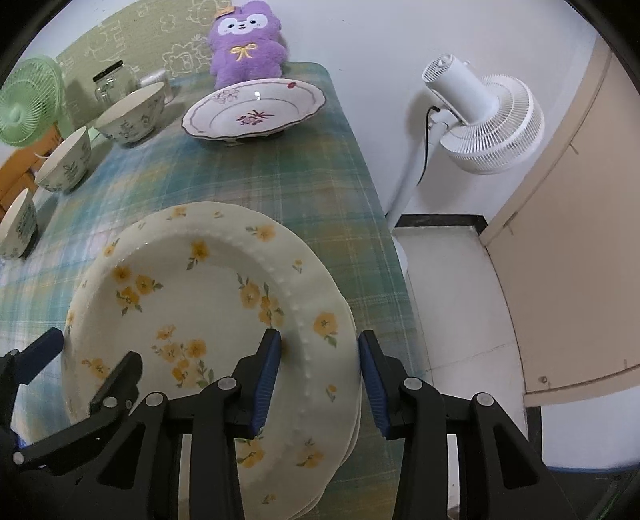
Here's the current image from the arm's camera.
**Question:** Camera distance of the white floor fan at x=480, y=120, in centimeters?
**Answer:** around 35.0 cm

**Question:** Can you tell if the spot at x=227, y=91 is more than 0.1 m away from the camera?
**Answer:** yes

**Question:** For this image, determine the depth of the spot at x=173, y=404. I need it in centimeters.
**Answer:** around 6.5 cm

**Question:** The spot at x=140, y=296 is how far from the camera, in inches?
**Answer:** around 5.4 in

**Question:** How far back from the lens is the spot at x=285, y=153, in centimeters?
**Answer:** around 23.1 cm

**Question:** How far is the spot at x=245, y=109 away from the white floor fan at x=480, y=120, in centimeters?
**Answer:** around 44.9 cm

